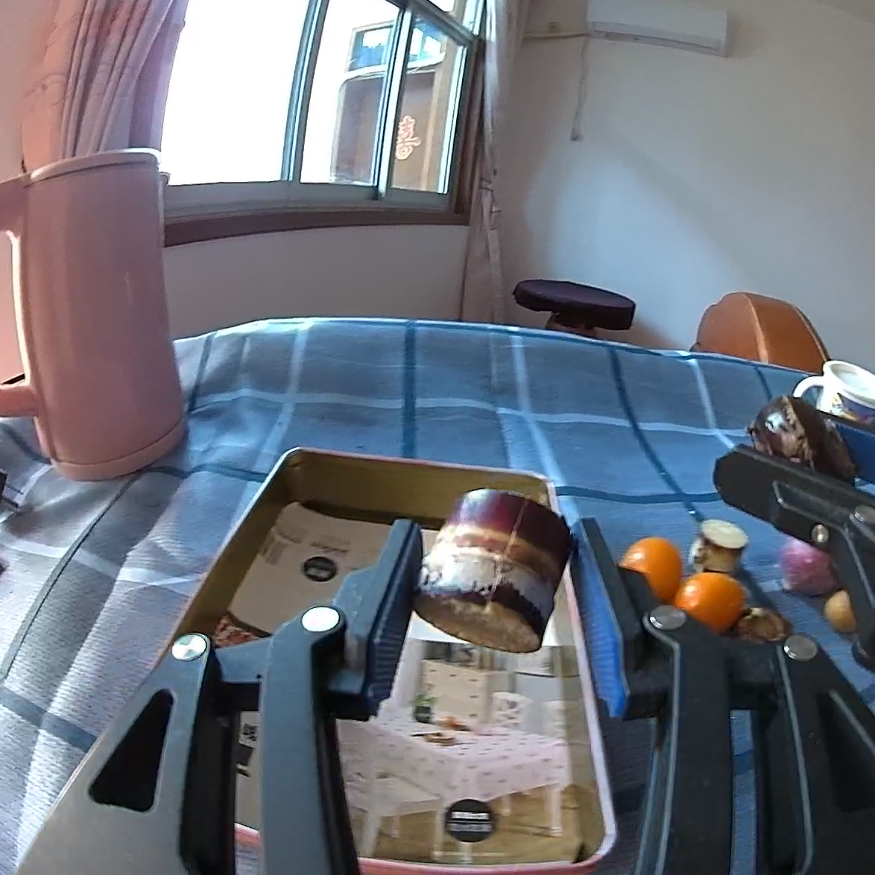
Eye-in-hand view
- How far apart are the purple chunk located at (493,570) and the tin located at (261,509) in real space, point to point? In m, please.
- Around 0.158 m.
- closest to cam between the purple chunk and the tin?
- The purple chunk.
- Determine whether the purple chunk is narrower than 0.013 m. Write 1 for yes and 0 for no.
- 0
